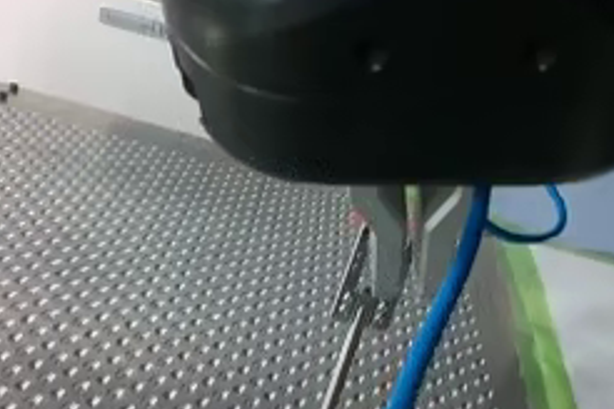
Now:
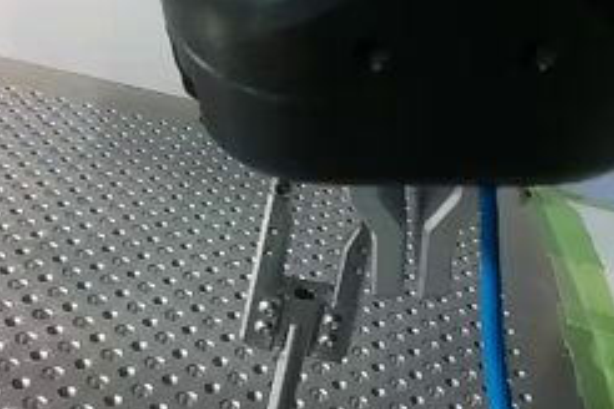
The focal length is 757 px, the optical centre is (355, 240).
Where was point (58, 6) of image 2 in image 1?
[93, 49]
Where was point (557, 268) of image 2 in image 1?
[512, 290]
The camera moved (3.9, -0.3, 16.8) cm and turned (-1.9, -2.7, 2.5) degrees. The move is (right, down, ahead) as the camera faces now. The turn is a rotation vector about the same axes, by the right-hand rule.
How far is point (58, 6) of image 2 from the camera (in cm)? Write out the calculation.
In image 1: (93, 49)
Lens distortion: small
With the camera's turn undone = (93, 49) rotated by (1.9, 2.7, -2.5) degrees = (122, 36)
Shift in x = 122 − 58 = 64 px
Pixels from centre = 122 − 355 = -233 px
Depth = (focal length × move right − pixels from centre × move ahead) ÷ shift = (757 × 3.9 − (-233) × 16.8) ÷ 64 = (2952.3 − (-3914.4)) ÷ 64 = 6866.7 ÷ 64 = 107.3 cm
